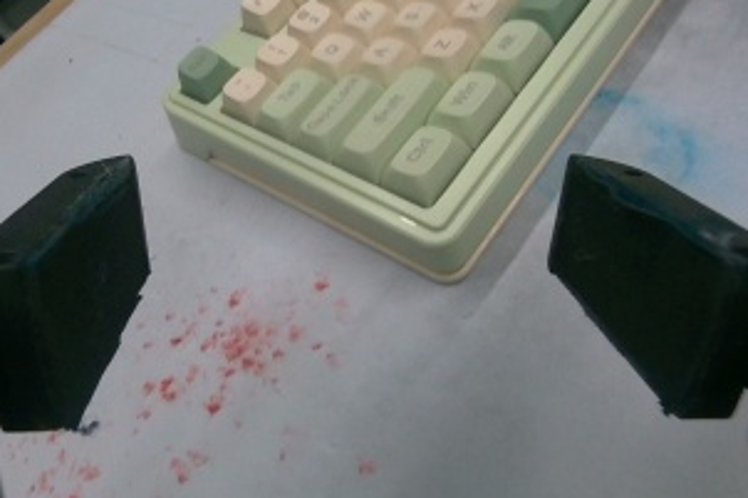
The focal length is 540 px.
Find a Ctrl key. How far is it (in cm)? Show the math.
Position in the image: (206, 70)
Edge pixels: (184, 92), (219, 57)
Span in the image = sqrt((219 - 184)^2 + (92 - 57)^2) = 49 px
Actual span: about 1.9 cm
Distance = focal length * actual span / span in the image = 540 * 1.9 / 49 = 20.9 cm
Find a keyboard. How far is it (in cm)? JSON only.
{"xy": [385, 95], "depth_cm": 17.1}
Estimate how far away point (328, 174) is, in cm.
16.9
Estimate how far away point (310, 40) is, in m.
0.200
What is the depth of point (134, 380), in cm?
18.2
